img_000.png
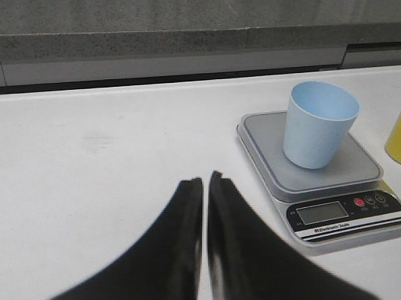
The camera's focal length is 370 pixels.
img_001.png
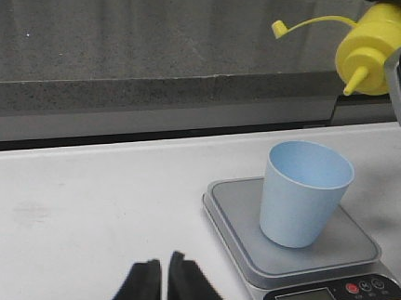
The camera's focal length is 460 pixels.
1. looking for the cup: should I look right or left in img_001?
right
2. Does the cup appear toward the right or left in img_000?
right
